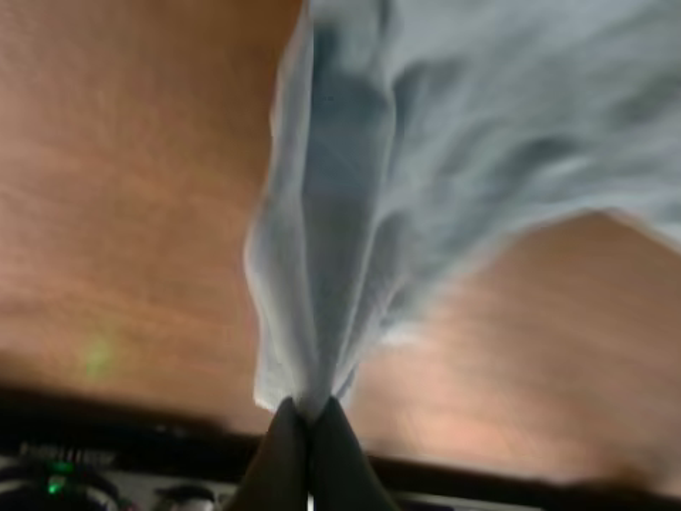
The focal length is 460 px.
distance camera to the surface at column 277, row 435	7 centimeters.
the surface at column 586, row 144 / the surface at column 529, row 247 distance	5 centimeters.
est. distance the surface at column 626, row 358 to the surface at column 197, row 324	25 centimeters.
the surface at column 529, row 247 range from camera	22 centimeters.
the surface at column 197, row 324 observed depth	22 centimeters.
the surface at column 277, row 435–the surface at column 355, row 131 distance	12 centimeters.
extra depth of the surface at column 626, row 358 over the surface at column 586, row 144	10 centimeters.
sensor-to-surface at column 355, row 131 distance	17 centimeters.
